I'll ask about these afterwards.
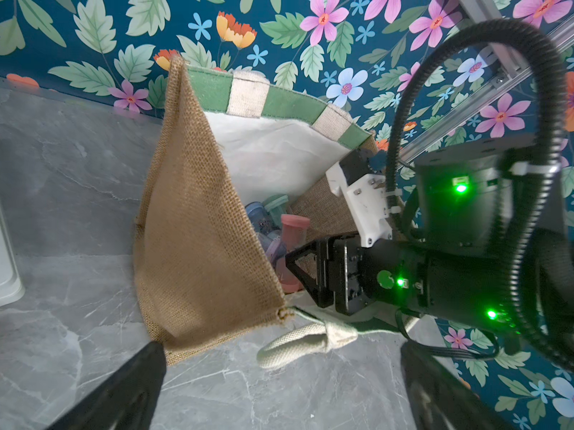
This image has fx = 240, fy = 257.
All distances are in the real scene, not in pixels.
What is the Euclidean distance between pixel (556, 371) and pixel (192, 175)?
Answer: approx. 32.1 inches
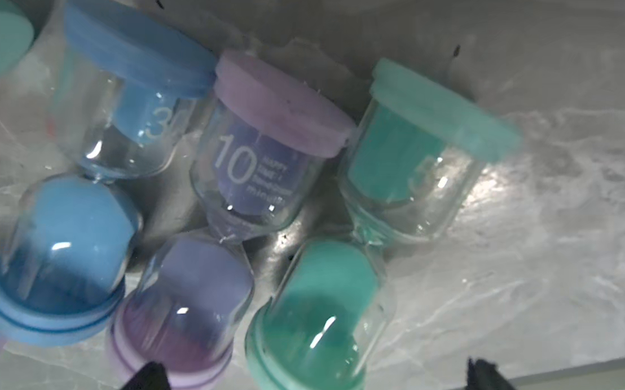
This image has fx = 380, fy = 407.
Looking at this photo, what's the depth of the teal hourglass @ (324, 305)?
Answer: approx. 5.0 inches
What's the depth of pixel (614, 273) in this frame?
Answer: approx. 5.7 inches
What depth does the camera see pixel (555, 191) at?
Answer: approx. 5.4 inches
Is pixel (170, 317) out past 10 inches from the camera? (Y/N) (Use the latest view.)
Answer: N
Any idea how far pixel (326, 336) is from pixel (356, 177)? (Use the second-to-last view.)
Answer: approx. 5.8 inches
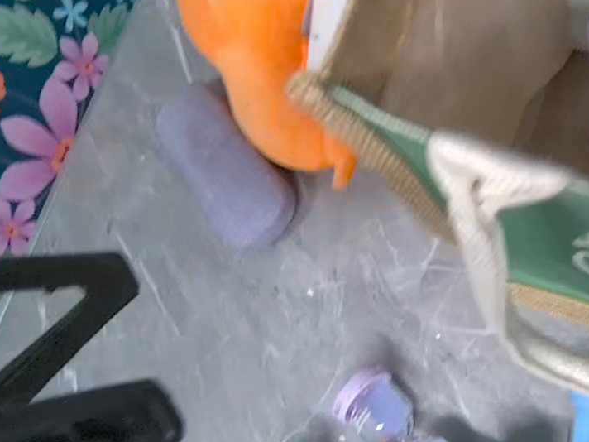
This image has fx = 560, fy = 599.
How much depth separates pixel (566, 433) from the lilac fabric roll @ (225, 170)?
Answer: approx. 5.9 inches
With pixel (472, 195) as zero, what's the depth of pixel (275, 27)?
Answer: approx. 11.2 inches
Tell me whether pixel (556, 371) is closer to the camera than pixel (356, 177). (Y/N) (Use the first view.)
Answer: N
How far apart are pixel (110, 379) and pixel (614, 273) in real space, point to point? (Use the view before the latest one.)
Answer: approx. 8.3 inches
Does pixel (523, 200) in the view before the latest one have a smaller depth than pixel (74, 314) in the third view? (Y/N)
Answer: Y
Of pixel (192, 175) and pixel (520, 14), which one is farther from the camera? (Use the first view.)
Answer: pixel (520, 14)
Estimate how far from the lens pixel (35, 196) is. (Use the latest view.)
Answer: approx. 26.9 inches
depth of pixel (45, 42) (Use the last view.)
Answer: approx. 26.1 inches
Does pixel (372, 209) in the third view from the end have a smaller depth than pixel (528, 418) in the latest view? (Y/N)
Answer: Y
